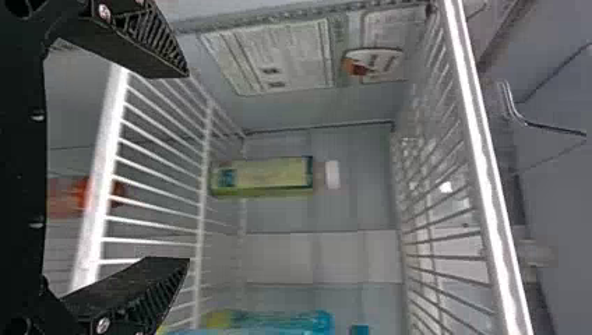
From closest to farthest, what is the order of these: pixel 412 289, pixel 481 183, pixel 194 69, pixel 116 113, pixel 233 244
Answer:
pixel 481 183 → pixel 116 113 → pixel 194 69 → pixel 412 289 → pixel 233 244

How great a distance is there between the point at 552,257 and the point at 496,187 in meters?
0.35

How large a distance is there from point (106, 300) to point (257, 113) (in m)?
0.42

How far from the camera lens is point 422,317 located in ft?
1.40

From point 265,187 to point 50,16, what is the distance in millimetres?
330

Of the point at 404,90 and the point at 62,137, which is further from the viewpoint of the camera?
the point at 62,137

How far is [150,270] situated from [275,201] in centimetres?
41.9

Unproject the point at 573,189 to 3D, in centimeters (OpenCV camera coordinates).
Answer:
(34.5, 2.9, 38.1)

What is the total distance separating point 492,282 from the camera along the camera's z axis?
0.18 meters

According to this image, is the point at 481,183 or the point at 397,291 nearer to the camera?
the point at 481,183

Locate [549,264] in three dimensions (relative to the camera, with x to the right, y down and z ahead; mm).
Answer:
(351, 139, 424)

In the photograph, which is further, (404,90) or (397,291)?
(397,291)

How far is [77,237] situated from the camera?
1.927ft

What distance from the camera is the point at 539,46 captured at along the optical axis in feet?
1.15

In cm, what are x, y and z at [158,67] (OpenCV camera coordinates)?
(-7.6, -5.3, 16.1)

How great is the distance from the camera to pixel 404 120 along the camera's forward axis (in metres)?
0.45

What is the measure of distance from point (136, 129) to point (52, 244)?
0.47 meters

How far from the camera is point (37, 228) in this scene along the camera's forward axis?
0.247 ft

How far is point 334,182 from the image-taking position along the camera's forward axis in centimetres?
39.6

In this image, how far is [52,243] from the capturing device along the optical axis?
578 mm

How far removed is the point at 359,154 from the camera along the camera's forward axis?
56.7 cm

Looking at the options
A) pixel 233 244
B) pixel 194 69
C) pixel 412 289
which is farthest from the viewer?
pixel 233 244

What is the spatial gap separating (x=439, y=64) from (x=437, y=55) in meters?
0.01
